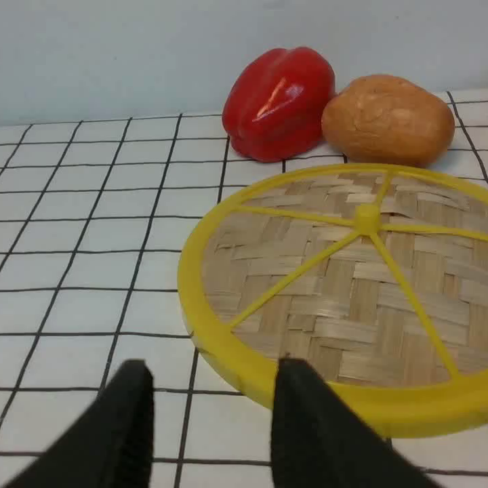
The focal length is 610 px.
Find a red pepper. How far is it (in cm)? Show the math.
Pixel: (280, 95)
Opposite edges: (261, 160), (295, 49)
Span in the image = sqrt((295 - 261)^2 + (160 - 49)^2) = 116 px
Real span ≈ 9.0 cm
Distance from the camera = focal length * real span / span in the image = 610 * 9.0 / 116 = 47.3 cm
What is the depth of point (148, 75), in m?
0.553
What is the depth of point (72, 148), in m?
0.518
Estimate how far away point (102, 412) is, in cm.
9.2
